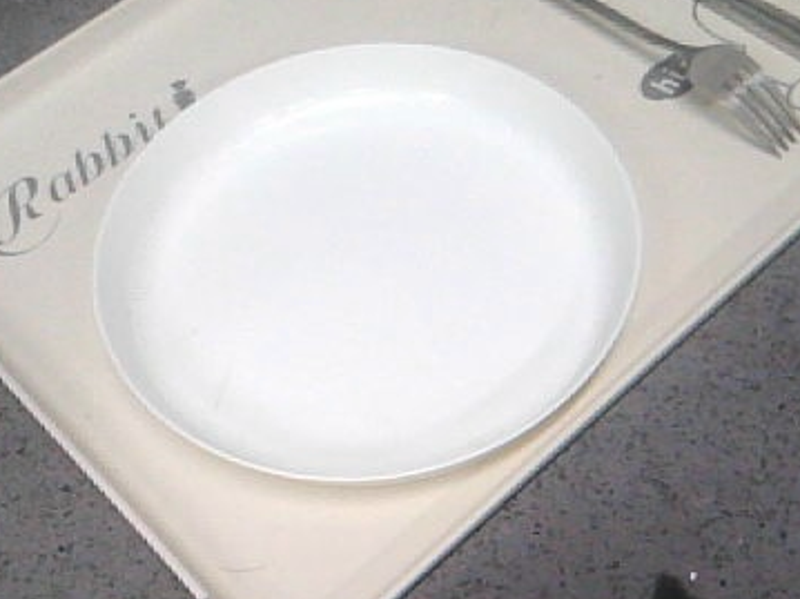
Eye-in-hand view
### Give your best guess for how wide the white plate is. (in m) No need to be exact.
0.18

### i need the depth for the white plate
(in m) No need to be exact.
0.39

